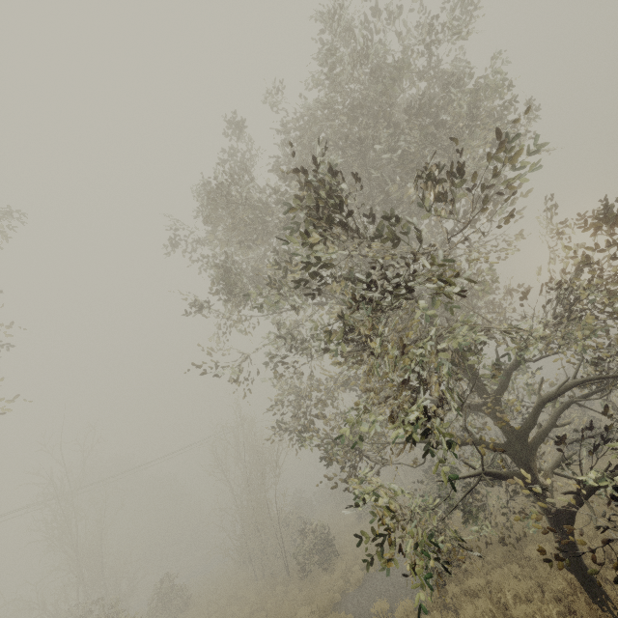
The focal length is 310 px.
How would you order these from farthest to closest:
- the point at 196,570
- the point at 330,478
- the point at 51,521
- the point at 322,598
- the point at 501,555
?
the point at 196,570
the point at 51,521
the point at 322,598
the point at 501,555
the point at 330,478

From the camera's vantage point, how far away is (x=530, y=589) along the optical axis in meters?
8.00

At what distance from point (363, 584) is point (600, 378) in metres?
13.8

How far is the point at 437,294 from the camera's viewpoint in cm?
407

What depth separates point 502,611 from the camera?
324 inches

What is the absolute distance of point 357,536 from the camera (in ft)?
18.2

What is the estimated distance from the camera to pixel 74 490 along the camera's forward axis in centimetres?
2270

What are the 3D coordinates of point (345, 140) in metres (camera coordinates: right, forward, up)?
(0.83, 7.06, 3.85)

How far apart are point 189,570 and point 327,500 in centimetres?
1948

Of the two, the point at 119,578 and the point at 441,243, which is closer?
the point at 441,243

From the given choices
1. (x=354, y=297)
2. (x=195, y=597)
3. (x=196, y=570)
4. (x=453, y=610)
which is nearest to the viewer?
(x=354, y=297)

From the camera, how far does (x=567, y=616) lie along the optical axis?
720cm

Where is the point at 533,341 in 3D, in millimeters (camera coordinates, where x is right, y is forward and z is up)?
(4677, 6438, -674)

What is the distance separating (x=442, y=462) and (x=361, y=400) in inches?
100.0

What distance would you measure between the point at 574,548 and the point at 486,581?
4.57m

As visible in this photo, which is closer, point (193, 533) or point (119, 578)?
point (119, 578)

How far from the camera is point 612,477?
564 cm

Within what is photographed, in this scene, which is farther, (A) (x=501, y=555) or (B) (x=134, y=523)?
(B) (x=134, y=523)

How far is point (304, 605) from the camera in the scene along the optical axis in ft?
46.1

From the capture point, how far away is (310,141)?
879 cm
